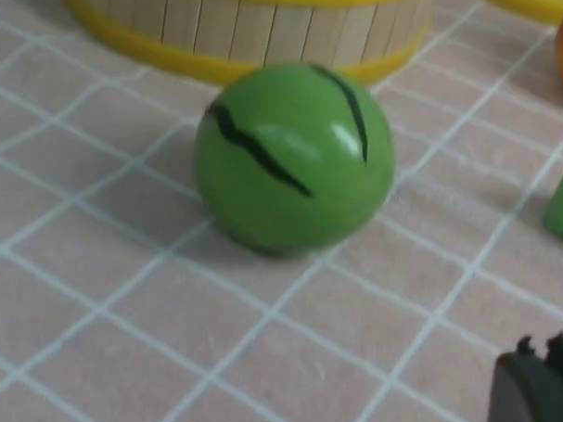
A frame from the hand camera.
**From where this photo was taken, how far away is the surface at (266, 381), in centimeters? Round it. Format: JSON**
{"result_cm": 28}

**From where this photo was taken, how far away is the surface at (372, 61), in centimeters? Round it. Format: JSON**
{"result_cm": 44}

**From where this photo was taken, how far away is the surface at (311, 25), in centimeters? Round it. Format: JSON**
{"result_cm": 41}

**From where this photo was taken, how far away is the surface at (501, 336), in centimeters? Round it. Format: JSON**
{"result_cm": 32}

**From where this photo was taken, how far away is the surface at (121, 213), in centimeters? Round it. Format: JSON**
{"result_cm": 33}

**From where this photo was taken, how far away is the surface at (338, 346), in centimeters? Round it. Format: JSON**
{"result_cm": 30}

